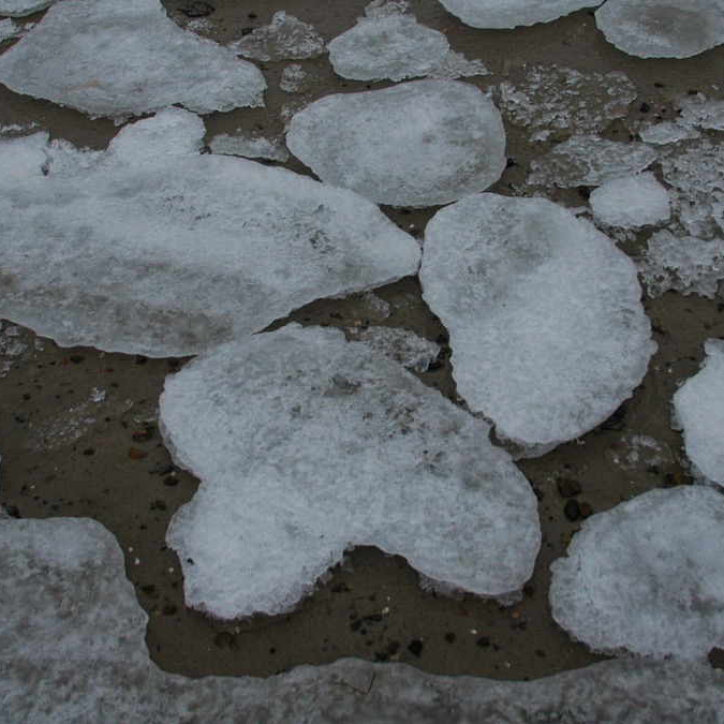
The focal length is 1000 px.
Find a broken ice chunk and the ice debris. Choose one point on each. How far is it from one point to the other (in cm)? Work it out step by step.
Broken ice chunk: at (324, 454), depth: about 150.9 cm
Ice debris: at (134, 242), depth: about 185.8 cm
Gap in the image plane: about 49.6 cm
Depth gap = 185.8 - 150.9 = 34.9 cm
Distance = sqrt(gap in the image plane^2 + depth gap^2) = sqrt(49.6^2 + 34.9^2) = 60.6 cm
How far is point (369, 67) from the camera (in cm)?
227.3
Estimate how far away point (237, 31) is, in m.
2.439
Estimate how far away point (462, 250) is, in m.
1.808
